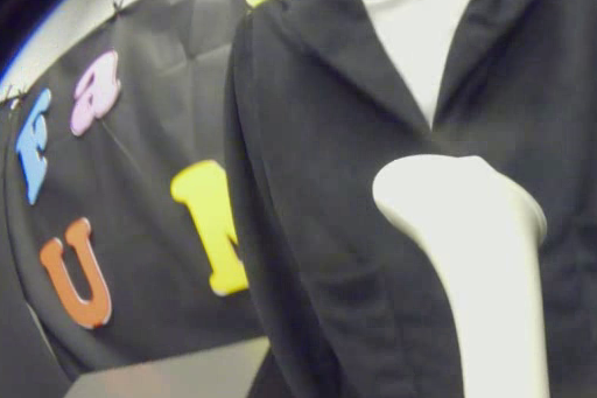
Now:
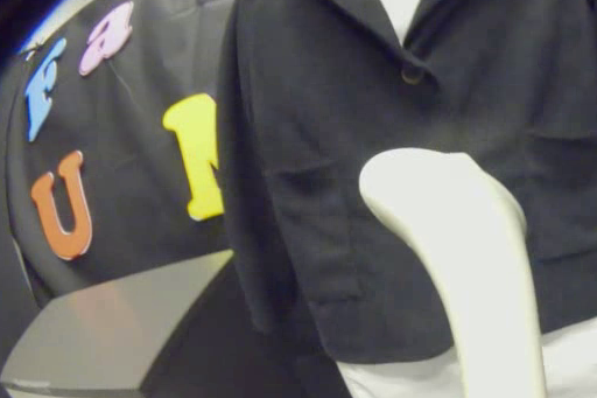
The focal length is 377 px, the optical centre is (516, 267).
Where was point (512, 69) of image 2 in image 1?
[553, 147]
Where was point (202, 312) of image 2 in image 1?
out of view
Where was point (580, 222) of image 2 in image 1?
out of view
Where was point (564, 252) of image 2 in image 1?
out of view
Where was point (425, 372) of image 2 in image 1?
out of view
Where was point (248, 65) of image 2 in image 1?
[256, 151]
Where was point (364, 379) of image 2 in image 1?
out of view
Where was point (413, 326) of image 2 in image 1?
out of view
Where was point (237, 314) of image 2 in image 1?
out of view
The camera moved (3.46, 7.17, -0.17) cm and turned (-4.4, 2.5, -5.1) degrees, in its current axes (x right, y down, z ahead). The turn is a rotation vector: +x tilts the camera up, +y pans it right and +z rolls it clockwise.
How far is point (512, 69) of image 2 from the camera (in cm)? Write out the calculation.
Match in image 1: (553, 147)
Lens distortion: too large to triangulate
Estimated depth ≈ 30.9 cm
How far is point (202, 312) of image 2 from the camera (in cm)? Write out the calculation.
Match in image 1: out of view, so can't triangulate
Estimated depth ≈ 30.5 cm
